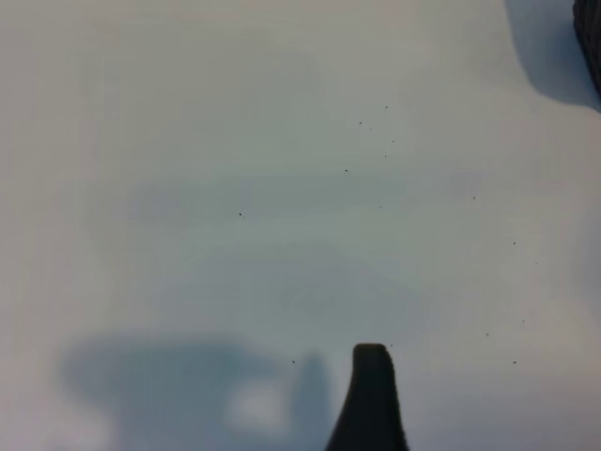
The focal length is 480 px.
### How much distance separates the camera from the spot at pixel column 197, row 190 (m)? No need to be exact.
approx. 0.38 metres

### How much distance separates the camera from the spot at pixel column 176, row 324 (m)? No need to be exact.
approx. 0.34 metres

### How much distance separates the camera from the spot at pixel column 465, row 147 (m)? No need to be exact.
approx. 0.41 metres

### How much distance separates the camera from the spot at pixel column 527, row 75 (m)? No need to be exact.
approx. 0.44 metres

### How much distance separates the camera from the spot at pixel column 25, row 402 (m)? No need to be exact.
approx. 0.32 metres

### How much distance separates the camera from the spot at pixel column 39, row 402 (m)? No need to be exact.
approx. 0.32 metres

